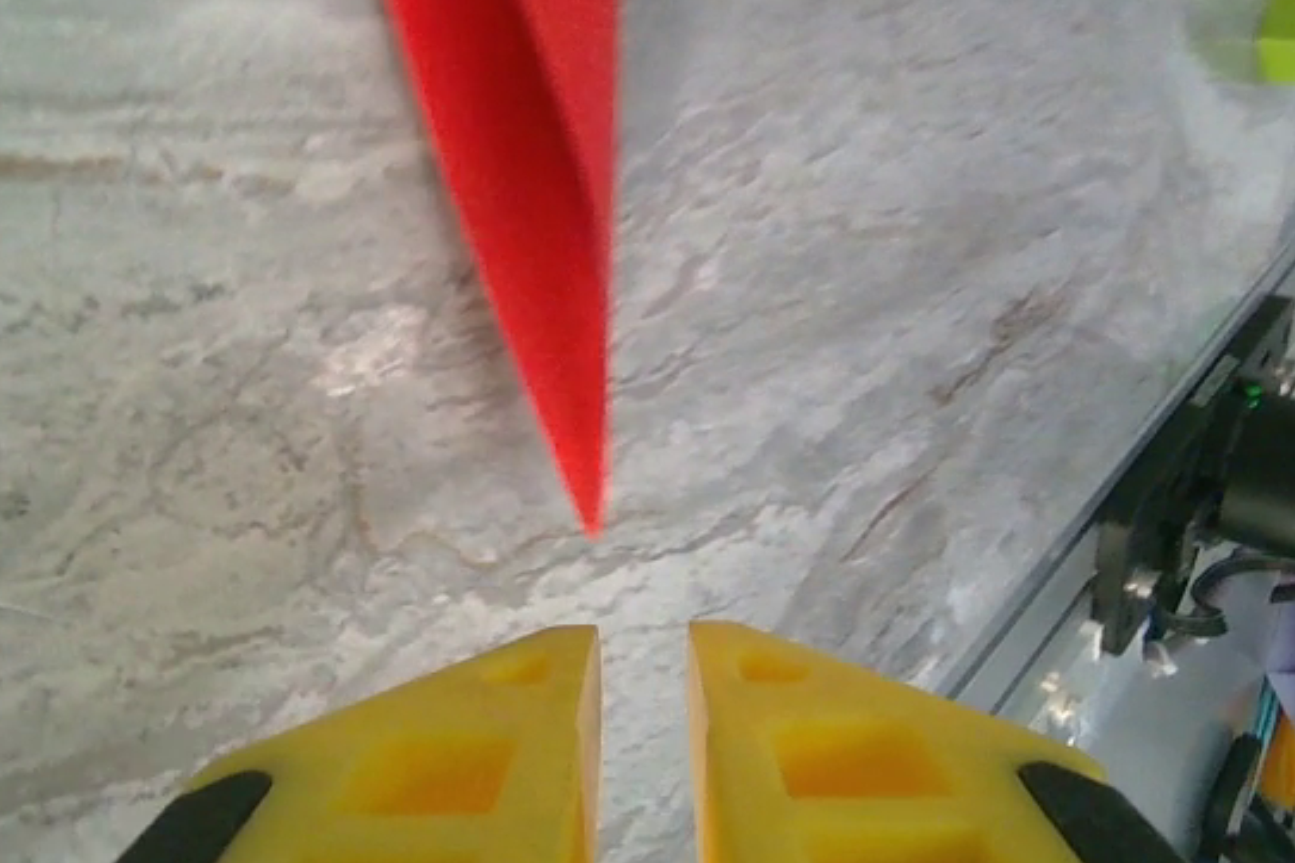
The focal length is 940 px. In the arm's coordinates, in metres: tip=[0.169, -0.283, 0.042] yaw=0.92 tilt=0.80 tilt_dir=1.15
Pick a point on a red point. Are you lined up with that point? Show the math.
Red point: at (568, 296)
Going straight down, the gripper lands at: (454, 557)
Error right in the picture ≈ 0.015 m
Error up in the picture ≈ 0.032 m
Picture right, in the arm's axes = (cos(yaw), sin(yaw)) = (cos(0.92), sin(0.92)) = (0.606, 0.796)
Picture up, in the arm's axes = (-sin(yaw), cos(yaw)) = (-0.796, 0.606)
Move = error right · picture right + error up · picture up = 0.015 · (0.606, 0.796) + 0.032 · (-0.796, 0.606) = (-0.016, 0.031) m
Target = tip + move = (0.169, -0.283) + (-0.016, 0.031) = (0.153, -0.252) m
Length of the move = √((-0.016)² + 0.031²) = 0.035 m
Lined up (within 0.02 m)? 0.035 ≥ 0.02, so no
